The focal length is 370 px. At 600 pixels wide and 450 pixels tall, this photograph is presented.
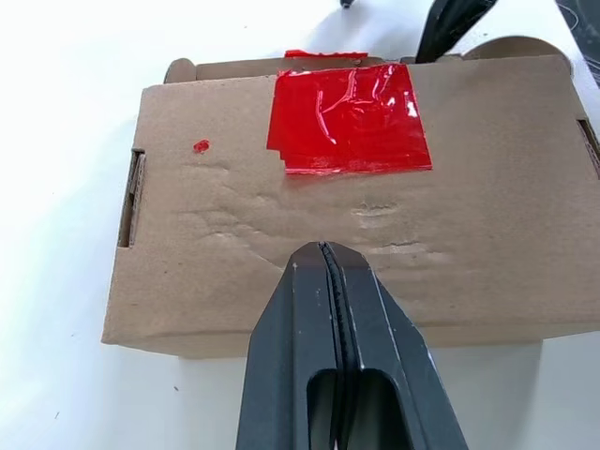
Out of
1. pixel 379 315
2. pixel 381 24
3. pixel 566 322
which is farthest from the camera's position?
pixel 381 24

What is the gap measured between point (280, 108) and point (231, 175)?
0.085ft

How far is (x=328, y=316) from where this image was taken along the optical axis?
2.51 inches

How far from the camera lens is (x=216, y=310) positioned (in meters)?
0.10

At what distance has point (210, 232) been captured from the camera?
112mm

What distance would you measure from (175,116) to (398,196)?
0.256ft

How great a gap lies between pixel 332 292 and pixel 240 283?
4.3cm

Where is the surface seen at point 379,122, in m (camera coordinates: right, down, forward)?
(0.025, -0.032, 0.115)

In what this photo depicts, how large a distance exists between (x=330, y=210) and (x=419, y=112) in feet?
0.15

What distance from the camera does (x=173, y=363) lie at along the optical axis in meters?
0.15

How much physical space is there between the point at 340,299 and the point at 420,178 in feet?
0.21

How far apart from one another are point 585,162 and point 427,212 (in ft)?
0.17

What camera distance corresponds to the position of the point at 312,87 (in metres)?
0.12

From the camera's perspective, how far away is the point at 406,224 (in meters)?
0.11

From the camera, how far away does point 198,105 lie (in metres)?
0.12

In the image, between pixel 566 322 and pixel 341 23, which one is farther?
pixel 341 23

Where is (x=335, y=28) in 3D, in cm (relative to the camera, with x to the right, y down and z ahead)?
(2.3, -12.8, 23.7)

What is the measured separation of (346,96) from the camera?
11.9 cm

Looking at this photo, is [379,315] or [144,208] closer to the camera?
[379,315]

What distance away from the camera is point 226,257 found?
110 millimetres

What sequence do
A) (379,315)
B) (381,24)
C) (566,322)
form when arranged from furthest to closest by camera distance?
(381,24)
(566,322)
(379,315)

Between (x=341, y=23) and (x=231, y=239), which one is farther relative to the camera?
(x=341, y=23)

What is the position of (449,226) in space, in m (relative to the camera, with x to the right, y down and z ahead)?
(0.043, 0.000, 0.107)
